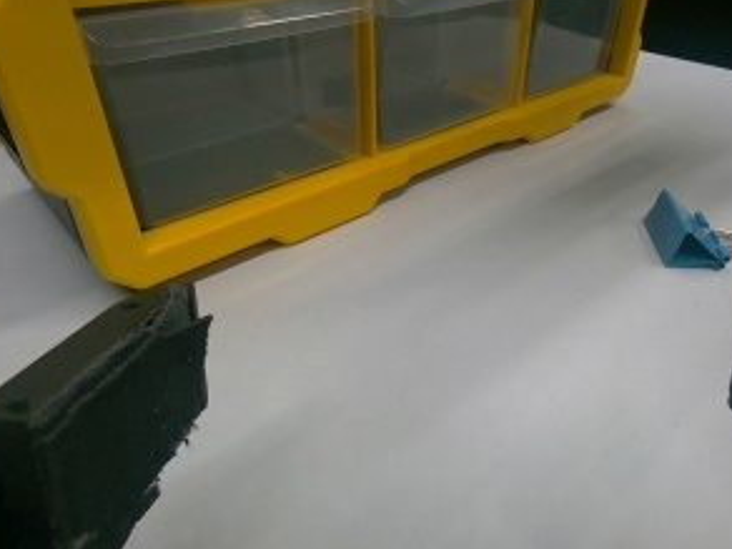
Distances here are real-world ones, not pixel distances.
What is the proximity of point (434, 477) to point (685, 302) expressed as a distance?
0.456 ft

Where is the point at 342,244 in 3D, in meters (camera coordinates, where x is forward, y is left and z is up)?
(0.265, 0.011, 0.014)

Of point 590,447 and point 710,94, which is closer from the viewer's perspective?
point 590,447

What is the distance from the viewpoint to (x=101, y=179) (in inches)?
7.74

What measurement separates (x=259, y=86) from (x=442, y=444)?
0.524 ft

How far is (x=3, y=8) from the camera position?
0.160 meters

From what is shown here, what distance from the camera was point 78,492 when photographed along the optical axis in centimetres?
6.4

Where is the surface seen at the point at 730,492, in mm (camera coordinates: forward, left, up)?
(151, -108, -65)

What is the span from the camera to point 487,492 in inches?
6.18

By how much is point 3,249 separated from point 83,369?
24.4 centimetres

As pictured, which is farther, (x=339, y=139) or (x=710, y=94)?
(x=710, y=94)

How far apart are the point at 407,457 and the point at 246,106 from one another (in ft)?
0.505

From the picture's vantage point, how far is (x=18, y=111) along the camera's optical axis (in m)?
0.174

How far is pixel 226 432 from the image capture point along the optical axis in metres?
0.180

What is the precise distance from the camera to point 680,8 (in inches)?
20.78

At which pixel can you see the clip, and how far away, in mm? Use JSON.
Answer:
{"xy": [683, 234], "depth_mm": 230}

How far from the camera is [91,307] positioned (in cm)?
23.2

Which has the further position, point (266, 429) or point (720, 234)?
point (720, 234)
